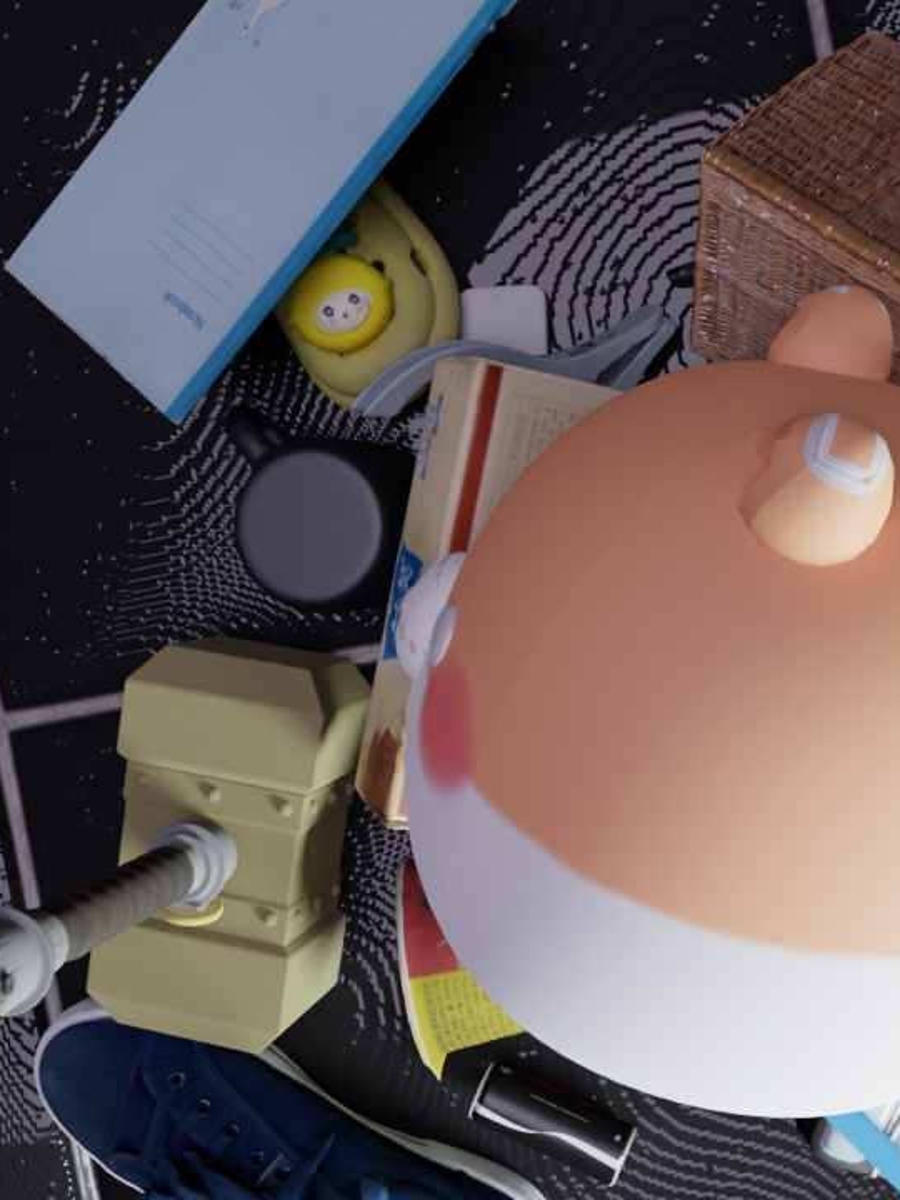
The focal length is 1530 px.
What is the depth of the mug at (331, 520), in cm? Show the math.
Endpoints: (232, 408), (380, 599)
Actual size ≈ 11.8 cm
Size in the image = sqrt((380 - 232)^2 + (599 - 408)^2) = 242 px
Depth = focal length * actual size / size in the image = 1530 * 11.8 / 242 = 74.6 cm
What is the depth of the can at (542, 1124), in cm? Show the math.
Endpoints: (479, 1084), (627, 1158)
Actual size ≈ 8.4 cm
Size in the image = sqrt((627 - 479)^2 + (1158 - 1084)^2) = 165 px
Depth = focal length * actual size / size in the image = 1530 * 8.4 / 165 = 77.9 cm
